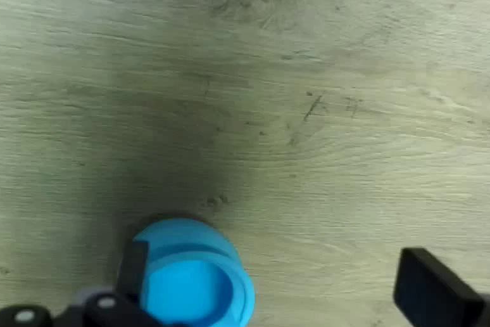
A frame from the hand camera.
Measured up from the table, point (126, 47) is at 0.0 centimeters.
